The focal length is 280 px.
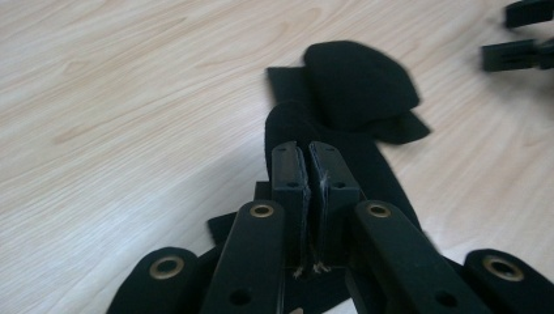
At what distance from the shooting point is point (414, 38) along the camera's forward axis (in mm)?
278

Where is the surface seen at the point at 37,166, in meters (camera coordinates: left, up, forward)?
(0.158, -0.007, 0.186)

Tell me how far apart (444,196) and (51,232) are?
0.855ft

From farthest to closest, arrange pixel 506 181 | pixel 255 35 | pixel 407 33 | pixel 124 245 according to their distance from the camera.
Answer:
pixel 407 33 → pixel 255 35 → pixel 506 181 → pixel 124 245

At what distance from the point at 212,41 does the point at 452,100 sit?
0.716 ft

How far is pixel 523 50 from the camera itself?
23.3cm

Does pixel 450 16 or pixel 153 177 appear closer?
pixel 153 177

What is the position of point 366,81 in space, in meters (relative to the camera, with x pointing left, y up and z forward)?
(-0.069, 0.056, 0.213)

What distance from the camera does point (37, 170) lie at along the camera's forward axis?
185 mm

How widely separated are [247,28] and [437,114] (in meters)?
0.184

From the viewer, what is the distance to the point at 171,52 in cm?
24.0

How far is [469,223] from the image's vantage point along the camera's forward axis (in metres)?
0.196

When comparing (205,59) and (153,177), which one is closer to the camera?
(153,177)

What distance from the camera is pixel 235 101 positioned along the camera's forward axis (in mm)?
224

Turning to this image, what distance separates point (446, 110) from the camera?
0.790 feet

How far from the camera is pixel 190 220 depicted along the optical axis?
0.589 ft

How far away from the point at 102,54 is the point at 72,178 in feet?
0.364
